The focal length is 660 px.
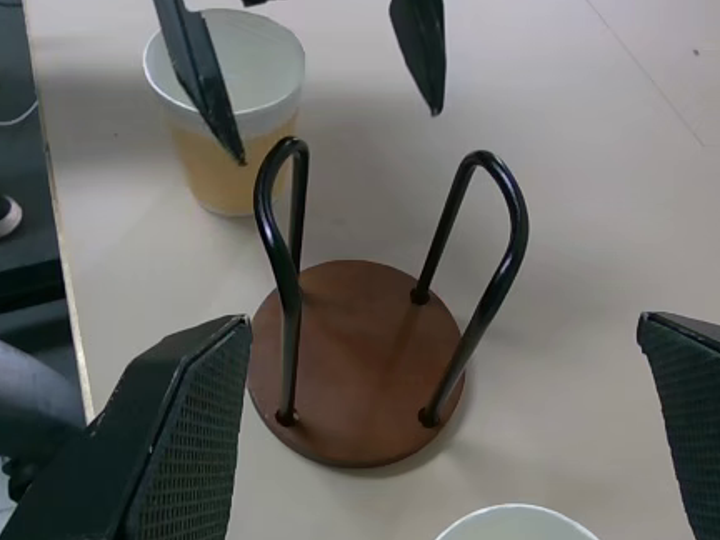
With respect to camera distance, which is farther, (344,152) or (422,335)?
(344,152)

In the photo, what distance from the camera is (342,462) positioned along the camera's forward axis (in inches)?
11.26

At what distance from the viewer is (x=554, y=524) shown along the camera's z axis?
0.213 meters

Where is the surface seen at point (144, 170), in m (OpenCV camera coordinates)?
(-0.120, -0.055, 0.368)

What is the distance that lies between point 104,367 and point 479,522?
183 millimetres

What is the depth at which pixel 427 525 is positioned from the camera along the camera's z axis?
0.283 m

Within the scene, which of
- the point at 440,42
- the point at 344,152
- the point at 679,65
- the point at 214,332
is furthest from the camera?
the point at 679,65

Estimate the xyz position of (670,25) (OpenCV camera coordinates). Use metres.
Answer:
(0.240, -0.189, 0.499)

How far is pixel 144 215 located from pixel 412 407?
0.571 feet

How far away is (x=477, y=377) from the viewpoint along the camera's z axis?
321 millimetres

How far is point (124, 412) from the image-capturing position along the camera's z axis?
2.81 inches

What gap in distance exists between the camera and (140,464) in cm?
6.4

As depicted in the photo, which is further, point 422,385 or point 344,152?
point 344,152

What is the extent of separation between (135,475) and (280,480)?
235 mm

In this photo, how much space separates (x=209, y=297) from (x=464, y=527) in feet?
0.568

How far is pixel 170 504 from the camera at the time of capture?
68mm

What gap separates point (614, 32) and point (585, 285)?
23.9 centimetres

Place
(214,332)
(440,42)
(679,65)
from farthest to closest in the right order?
(679,65), (440,42), (214,332)

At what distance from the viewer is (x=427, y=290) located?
32.2cm

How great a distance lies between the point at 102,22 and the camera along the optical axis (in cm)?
43.0

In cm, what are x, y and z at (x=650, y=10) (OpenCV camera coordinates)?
(22.8, -20.4, 50.7)

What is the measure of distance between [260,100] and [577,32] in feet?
0.918

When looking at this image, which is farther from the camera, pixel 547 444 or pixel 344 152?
pixel 344 152
